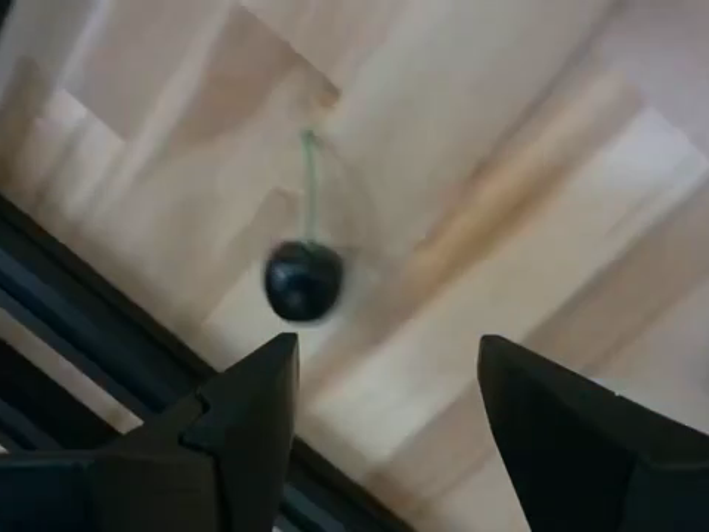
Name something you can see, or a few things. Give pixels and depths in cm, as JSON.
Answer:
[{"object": "dark cherry", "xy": [302, 281], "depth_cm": 14.3}, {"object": "black frame rail", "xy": [64, 281], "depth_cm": 15.4}]

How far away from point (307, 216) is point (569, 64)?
0.267 feet

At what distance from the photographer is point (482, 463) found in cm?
16.4

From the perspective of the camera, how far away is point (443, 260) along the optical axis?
0.14 metres

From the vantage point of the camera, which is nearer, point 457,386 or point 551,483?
point 551,483

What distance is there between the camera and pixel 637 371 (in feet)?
0.47

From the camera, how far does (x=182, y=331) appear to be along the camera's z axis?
0.17m

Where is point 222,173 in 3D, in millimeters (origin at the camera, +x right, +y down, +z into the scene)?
(-41, -28, 147)

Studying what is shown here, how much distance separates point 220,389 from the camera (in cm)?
7.5

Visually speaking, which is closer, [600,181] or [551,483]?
[551,483]

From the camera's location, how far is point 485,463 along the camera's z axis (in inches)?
6.46

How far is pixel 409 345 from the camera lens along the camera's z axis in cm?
15.4

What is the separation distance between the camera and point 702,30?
0.382ft

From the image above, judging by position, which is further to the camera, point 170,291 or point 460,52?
point 170,291

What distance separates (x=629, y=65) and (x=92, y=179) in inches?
6.33

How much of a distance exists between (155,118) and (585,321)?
0.470 ft

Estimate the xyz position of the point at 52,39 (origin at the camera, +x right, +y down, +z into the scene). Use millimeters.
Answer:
(-93, -70, 144)

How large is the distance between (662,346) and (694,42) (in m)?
0.08
